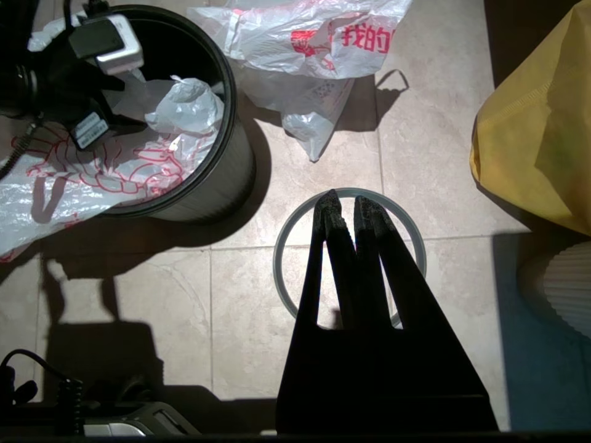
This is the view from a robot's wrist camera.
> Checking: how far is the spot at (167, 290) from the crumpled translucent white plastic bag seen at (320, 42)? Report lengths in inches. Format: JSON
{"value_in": 18.4}
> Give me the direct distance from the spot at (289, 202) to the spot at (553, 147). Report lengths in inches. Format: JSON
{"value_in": 15.8}
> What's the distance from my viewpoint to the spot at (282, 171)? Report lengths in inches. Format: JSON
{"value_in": 27.1}
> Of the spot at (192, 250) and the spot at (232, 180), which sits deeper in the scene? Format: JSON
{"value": "spot at (192, 250)"}
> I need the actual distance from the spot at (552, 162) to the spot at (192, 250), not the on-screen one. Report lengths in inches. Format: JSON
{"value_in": 22.0}
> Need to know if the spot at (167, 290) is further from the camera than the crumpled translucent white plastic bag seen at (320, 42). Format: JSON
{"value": true}
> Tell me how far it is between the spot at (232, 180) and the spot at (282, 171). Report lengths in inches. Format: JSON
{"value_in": 7.4}
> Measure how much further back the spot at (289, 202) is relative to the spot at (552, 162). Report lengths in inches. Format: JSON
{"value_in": 7.4}
